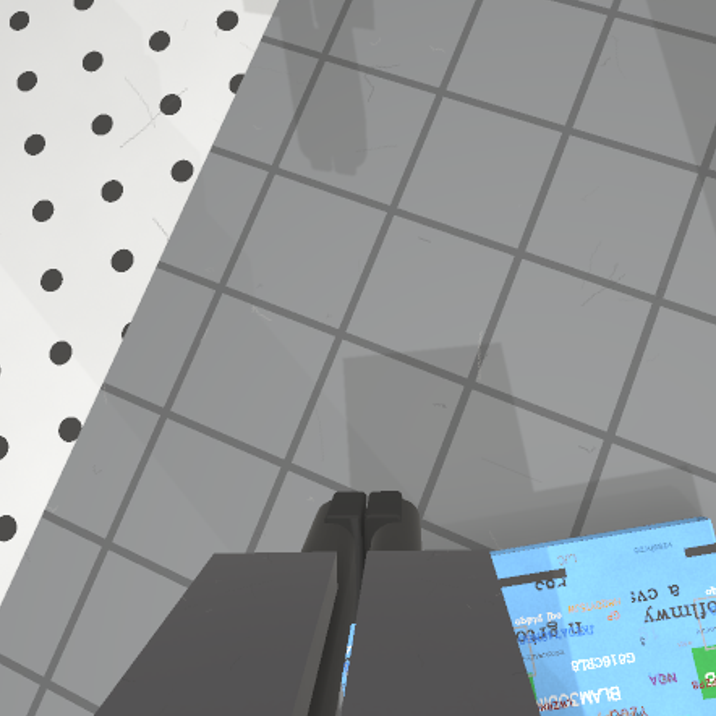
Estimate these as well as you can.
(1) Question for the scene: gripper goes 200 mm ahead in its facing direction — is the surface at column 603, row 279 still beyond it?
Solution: no
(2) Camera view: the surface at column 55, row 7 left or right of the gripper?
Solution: left
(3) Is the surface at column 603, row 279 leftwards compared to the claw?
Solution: no
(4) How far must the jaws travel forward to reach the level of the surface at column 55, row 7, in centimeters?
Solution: 15.2 cm
